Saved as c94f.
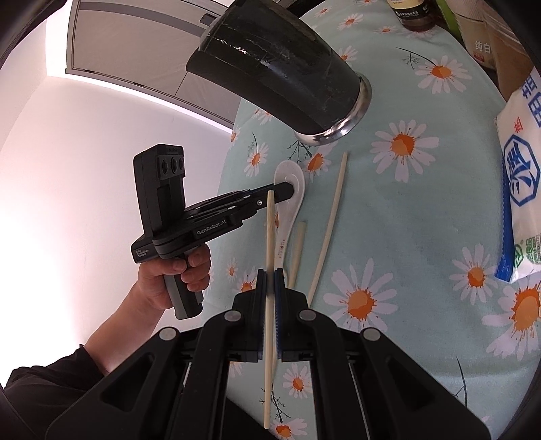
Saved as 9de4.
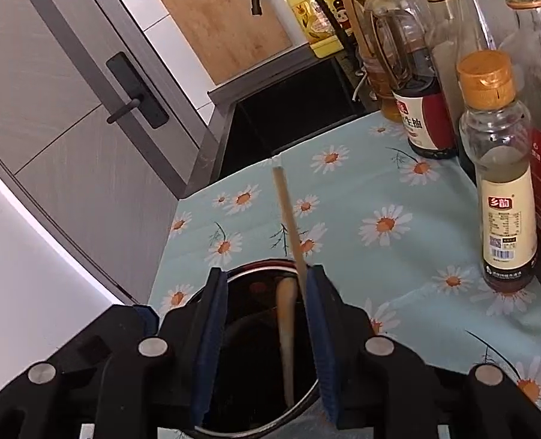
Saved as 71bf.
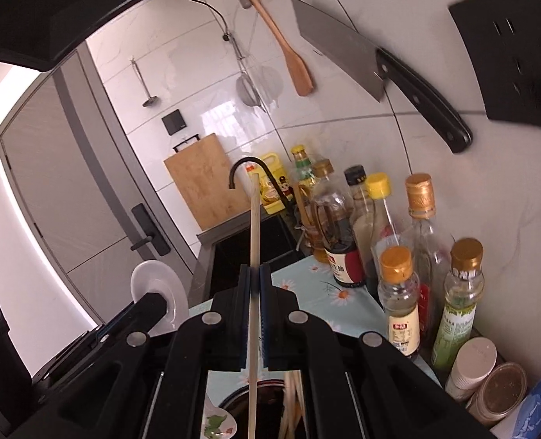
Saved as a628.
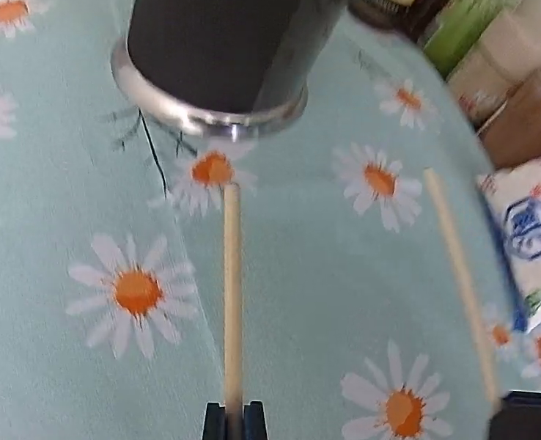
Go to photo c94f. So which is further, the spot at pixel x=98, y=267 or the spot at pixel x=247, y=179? The spot at pixel x=98, y=267.
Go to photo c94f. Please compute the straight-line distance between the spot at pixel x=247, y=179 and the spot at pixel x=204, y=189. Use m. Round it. About 1.30 meters.
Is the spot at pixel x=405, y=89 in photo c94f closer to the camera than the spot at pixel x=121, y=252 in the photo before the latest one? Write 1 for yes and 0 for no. 1
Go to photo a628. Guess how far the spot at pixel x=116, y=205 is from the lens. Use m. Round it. About 0.20 meters.
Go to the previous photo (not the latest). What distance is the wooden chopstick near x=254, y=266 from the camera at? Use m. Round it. About 0.12 meters.
